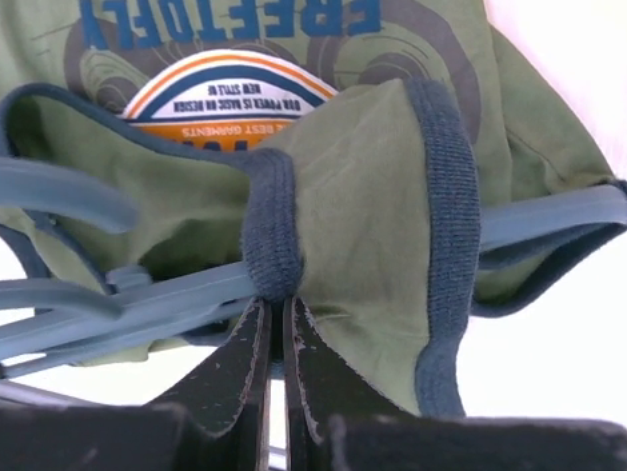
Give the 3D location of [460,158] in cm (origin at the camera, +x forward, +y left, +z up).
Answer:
(15.8, -4.4, 2.3)

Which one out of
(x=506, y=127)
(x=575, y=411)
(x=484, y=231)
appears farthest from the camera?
(x=575, y=411)

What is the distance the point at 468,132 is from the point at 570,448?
23.6 cm

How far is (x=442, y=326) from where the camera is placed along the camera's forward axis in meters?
0.159

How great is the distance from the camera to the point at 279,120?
0.931 feet

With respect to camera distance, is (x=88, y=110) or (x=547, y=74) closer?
(x=547, y=74)

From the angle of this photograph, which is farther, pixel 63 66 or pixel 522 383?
pixel 63 66

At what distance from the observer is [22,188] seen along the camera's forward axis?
7.7 centimetres

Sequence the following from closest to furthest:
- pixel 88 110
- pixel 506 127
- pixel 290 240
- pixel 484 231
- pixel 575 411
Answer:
pixel 290 240, pixel 484 231, pixel 506 127, pixel 575 411, pixel 88 110

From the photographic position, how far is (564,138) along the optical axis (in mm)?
256

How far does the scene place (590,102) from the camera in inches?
10.25

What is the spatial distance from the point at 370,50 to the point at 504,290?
0.459 feet

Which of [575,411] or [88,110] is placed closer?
[575,411]

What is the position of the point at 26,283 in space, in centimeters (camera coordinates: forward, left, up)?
(11.9, 6.8, -1.1)

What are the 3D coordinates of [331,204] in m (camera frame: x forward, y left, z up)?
(0.154, -0.005, 0.009)

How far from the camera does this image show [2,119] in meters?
0.273

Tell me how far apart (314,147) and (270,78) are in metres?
0.113

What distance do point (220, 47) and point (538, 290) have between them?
205mm

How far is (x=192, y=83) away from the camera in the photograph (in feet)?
0.961

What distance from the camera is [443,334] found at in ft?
0.527

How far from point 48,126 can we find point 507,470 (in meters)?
0.343

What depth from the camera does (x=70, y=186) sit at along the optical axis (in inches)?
3.20

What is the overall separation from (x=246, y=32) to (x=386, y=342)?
175 mm
